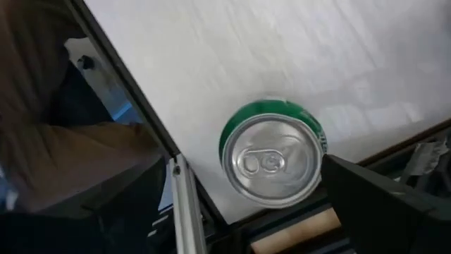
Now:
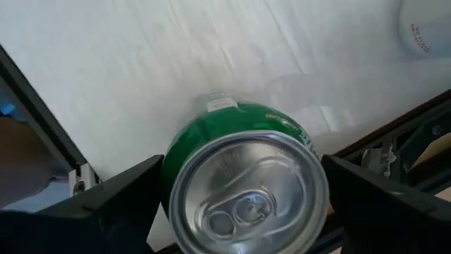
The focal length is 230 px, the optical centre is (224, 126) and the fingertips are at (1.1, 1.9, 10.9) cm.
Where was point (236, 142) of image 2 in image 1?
[276, 120]
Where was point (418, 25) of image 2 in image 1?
out of view
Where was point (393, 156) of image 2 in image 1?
[446, 148]
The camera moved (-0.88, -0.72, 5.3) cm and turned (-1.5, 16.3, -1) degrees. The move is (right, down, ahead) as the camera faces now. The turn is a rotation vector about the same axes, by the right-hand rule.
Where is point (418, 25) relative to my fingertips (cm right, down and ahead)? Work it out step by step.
In image 1: out of view, so can't triangulate
Depth ~ 18.3 cm
Right of the camera ~ 15.6 cm
Down from the camera ~ -8.2 cm
From the fingertips = (right, down, depth) - fingertips = (15.6, -8.2, 18.3) - (1.1, 1.9, 10.9) = (14.5, -10.1, 7.4) cm
Would the fingertips close on that exact spot? no
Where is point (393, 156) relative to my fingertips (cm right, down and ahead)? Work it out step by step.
In image 1: (446, 148)
Lens distortion: small
Corrected for the turn = (446, 148) rotated by (1.5, -16.3, 1) degrees = (344, 141)
Disparity in x = 344 - 393 = -49 px
Pixels from centre = 344 - 224 = 120 px
Depth = (focal length * move right - pixels from centre * move ahead) / disparity = (230 * (-0.88) - 120 * 5.3) / (-49) = (-202.4 - 636) / (-49) = -838.4 / (-49) = 17.1 cm
Right of the camera = (x - centre x) * depth / focal length = (393 - 224) * 17.1 / 230 = 12.6 cm
Down from the camera = (y - centre y) * depth / focal length = (156 - 126) * 17.1 / 230 = 2.2 cm
From the fingertips = (right, down, depth) - fingertips = (12.6, 2.2, 17.1) - (1.1, 1.9, 10.9) = (11.5, 0.3, 6.2) cm
Would the fingertips close on that exact spot? no
